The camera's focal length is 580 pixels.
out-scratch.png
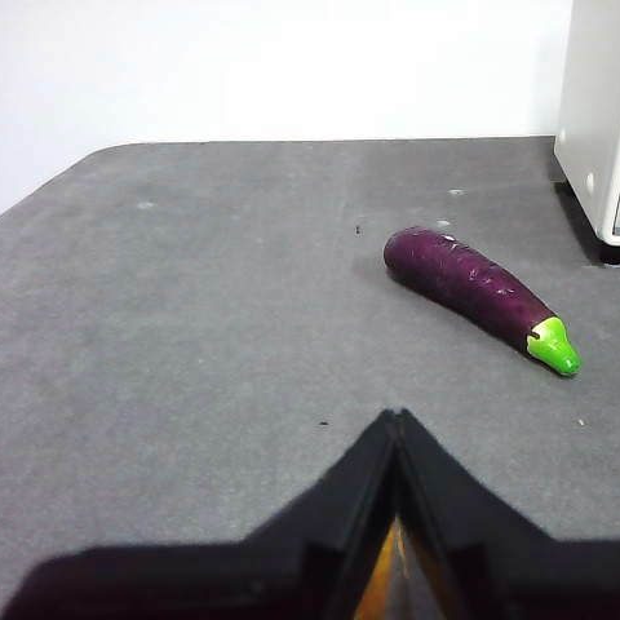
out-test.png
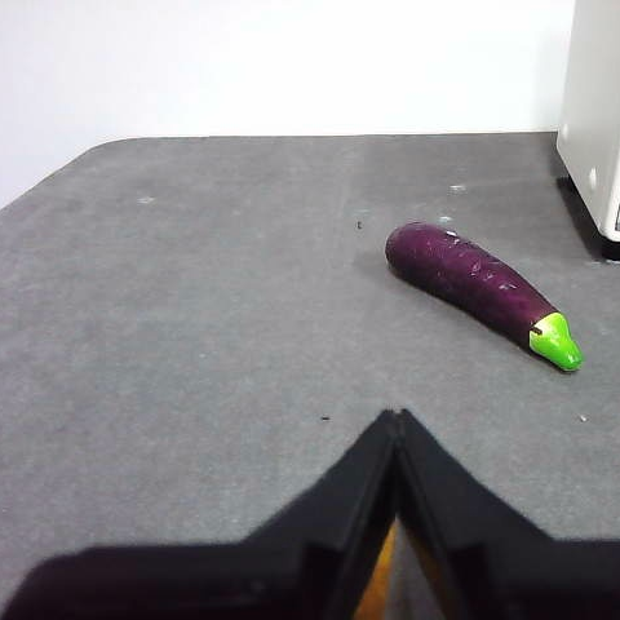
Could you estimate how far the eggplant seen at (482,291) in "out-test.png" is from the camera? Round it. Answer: 36 cm
